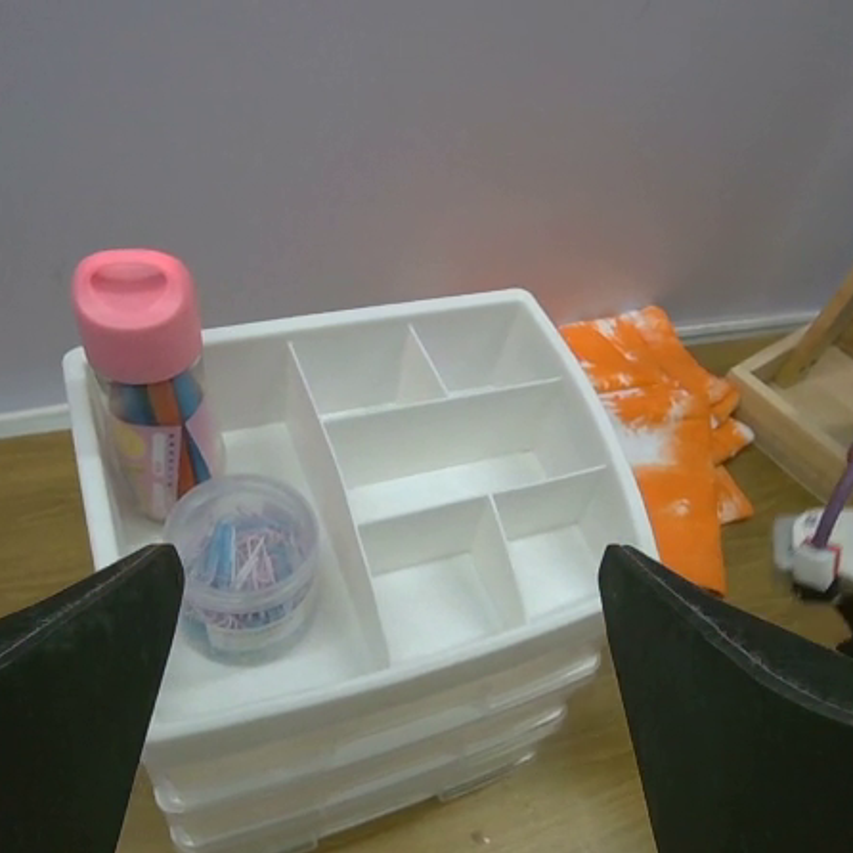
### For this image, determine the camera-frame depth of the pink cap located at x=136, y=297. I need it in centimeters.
25.6cm

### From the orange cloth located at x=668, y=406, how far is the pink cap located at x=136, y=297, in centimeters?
52.4cm

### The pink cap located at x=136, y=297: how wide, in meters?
0.040m

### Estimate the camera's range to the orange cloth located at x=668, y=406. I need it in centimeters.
67.2cm

